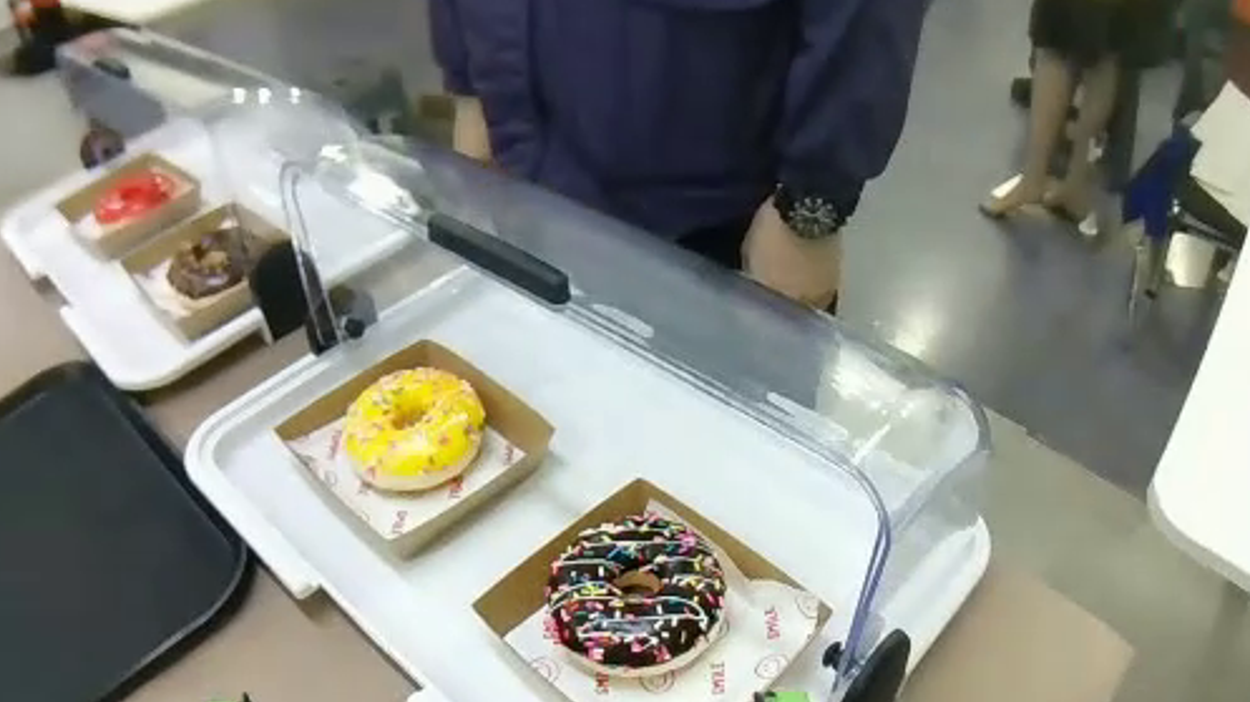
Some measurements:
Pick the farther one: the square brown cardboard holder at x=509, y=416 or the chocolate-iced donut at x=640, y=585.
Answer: the square brown cardboard holder
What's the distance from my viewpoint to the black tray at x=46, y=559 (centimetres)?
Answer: 55.5 centimetres
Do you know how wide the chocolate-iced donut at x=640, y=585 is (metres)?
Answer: 0.093 metres
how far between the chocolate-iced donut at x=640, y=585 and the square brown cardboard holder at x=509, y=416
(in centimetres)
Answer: 17.1 centimetres
